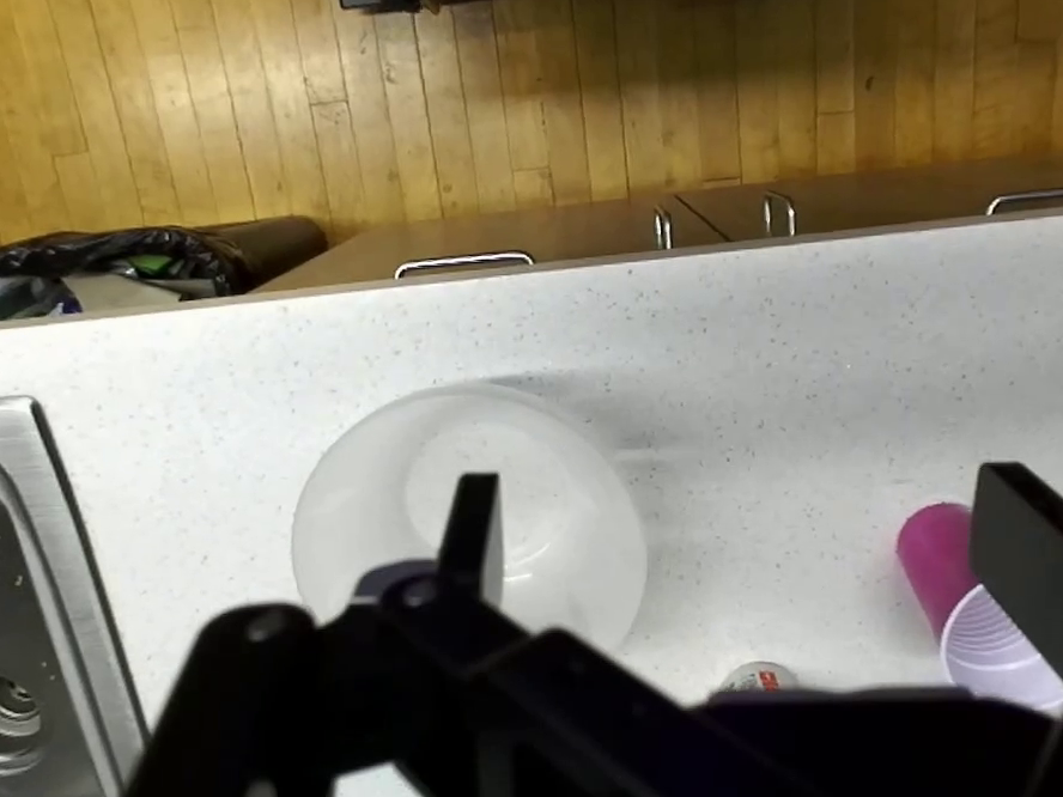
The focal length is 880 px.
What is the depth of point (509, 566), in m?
0.577
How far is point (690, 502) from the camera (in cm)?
57.5
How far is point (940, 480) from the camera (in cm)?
56.9
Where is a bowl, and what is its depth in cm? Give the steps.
Pixel: (565, 546)
Edge pixels: (304, 487), (643, 529)
Size in pixels = sqrt((643 - 304)^2 + (529 - 487)^2) = 342 px
Actual size ≈ 20.6 cm
Depth = focal length * actual size / size in pixels = 880 * 20.6 / 342 = 53.0 cm
